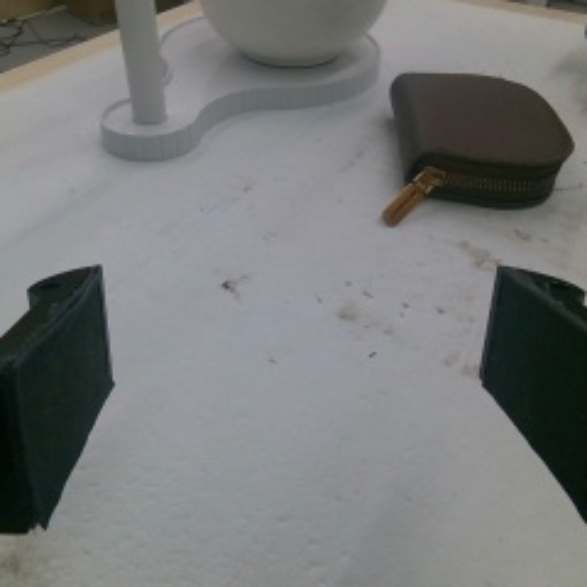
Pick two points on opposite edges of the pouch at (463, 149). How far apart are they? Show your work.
True span ≈ 8.5 cm
Edges: (399, 149), (573, 149)
Apparent span = 573 - 399 = 174 px
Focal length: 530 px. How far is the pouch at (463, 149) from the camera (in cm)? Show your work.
Distance from the camera = focal length * true span / apparent span = 530 * 8.5 / 174 = 25.9 cm
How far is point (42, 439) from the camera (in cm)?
7.6
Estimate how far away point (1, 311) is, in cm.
21.5
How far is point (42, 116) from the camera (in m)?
0.345
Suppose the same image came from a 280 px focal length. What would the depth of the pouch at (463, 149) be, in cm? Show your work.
Distance from the camera = focal length * true span / apparent span = 280 * 8.5 / 174 = 13.7 cm
